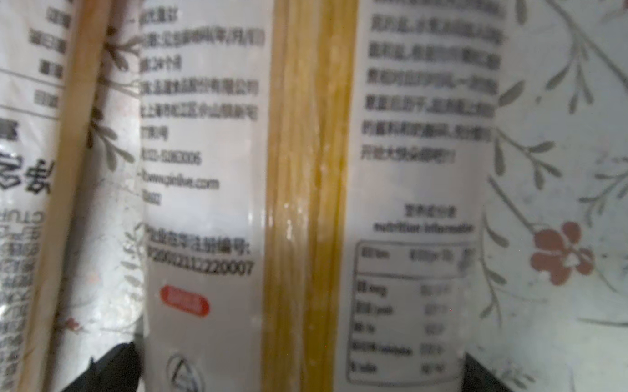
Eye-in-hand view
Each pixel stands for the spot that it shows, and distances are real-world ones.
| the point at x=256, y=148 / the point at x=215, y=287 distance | 1.1 inches |
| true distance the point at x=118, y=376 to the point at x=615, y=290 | 5.7 inches |
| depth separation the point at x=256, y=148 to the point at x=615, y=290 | 1.7 inches |
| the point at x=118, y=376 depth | 3.1 inches |
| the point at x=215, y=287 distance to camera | 2.5 inches |
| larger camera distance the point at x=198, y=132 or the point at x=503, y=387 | the point at x=503, y=387 |
